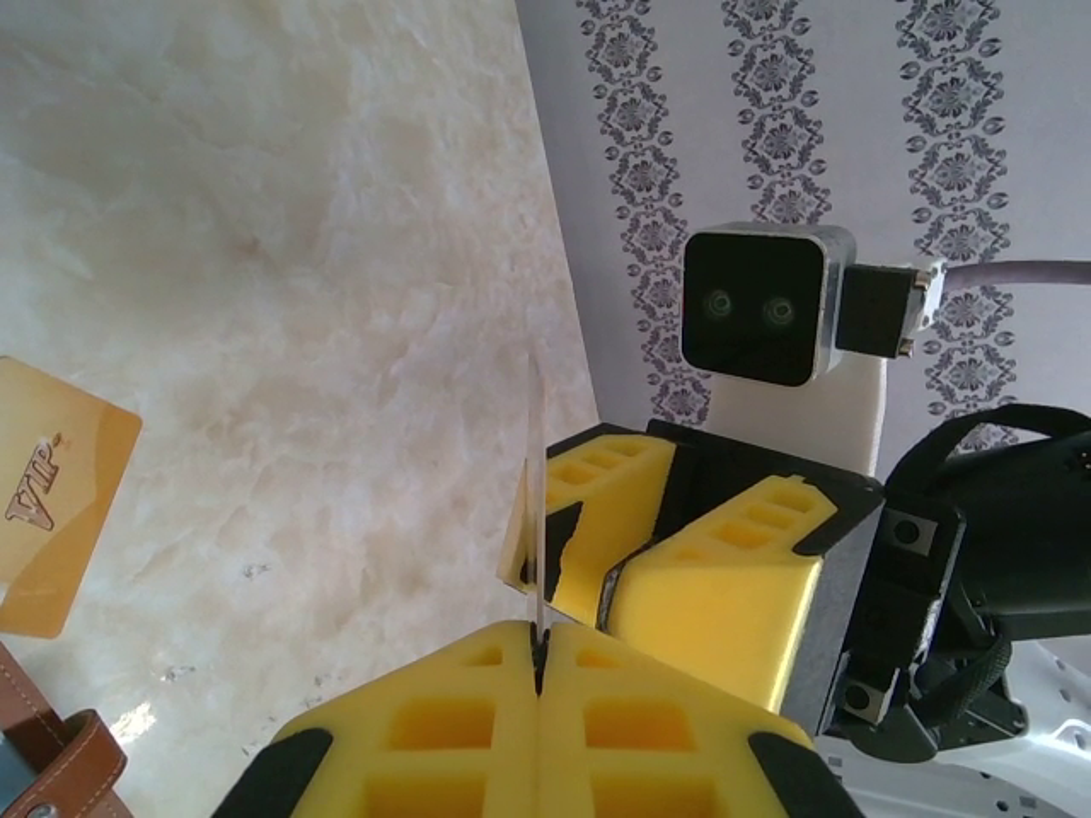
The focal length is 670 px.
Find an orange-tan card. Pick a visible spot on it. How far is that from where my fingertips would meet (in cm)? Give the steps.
Where the fingertips would meet: at (540, 659), depth ≈ 9.4 cm
Orange-tan card: at (65, 442), depth ≈ 24.1 cm
Ahead = object depth - fingertip depth = 24.1 - 9.4 = 14.7 cm
Right of the fingertips ≈ -17.1 cm
Down from the fingertips ≈ -2.4 cm
Total distance = √(ahead² + right² + down²) = √(14.7² + (-17.1)² + (-2.4)²) = 22.7 cm
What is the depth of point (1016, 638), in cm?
24.0
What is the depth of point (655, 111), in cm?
64.4
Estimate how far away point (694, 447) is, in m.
0.190
